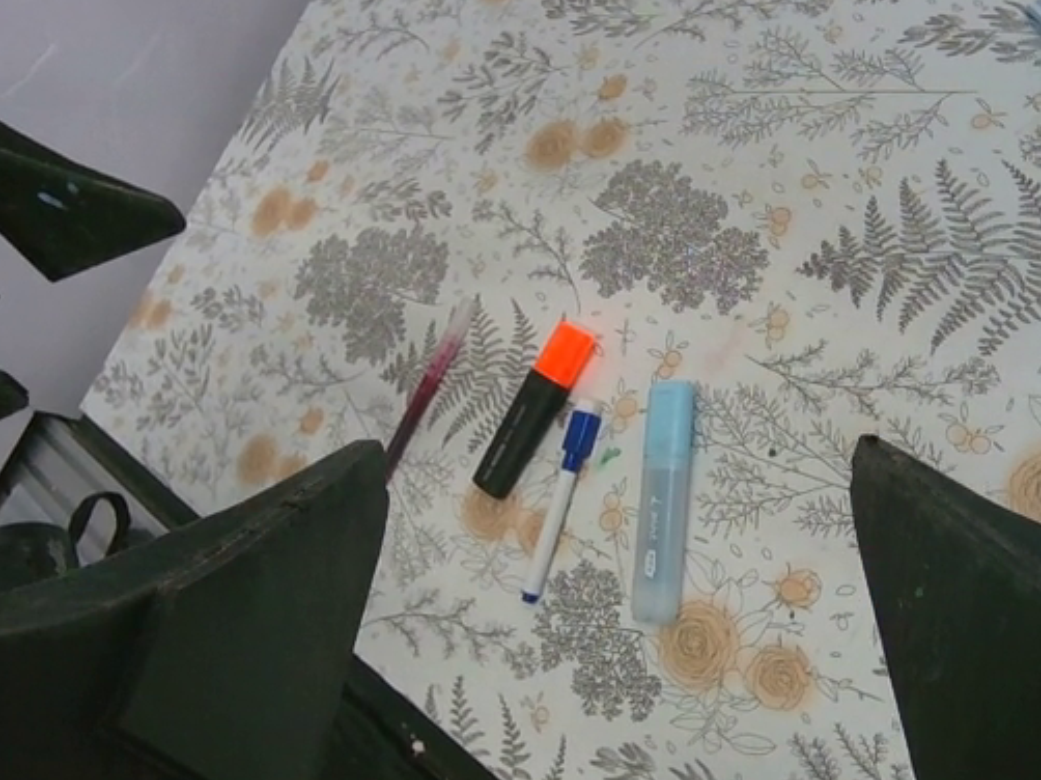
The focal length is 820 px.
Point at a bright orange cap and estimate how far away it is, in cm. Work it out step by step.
Pixel: (565, 357)
Opposite edges: (552, 378), (580, 330)
Size in pixels = √((580 − 552)² + (378 − 330)²) = 56 px
True size ≈ 3.1 cm
Depth = focal length × true size / size in pixels = 820 × 3.1 / 56 = 45.4 cm
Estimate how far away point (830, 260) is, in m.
0.415
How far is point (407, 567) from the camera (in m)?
0.477
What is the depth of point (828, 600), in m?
0.359
